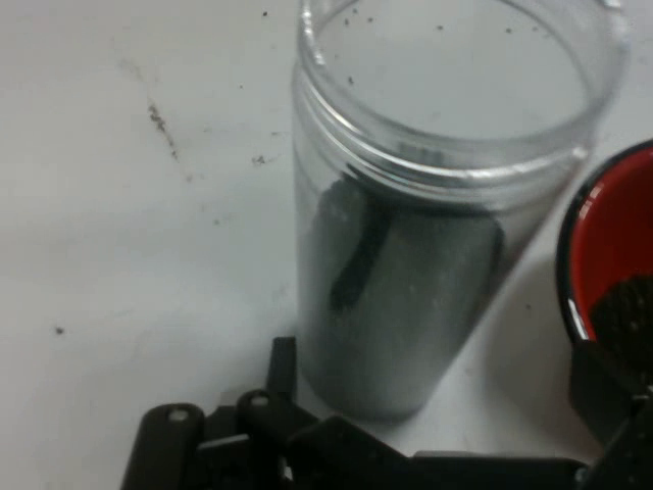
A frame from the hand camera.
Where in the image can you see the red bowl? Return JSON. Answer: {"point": [611, 246]}
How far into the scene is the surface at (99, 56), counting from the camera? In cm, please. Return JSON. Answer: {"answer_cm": 34.8}
